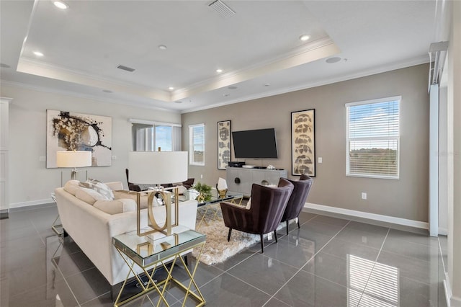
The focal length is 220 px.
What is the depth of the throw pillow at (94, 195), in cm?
247.5
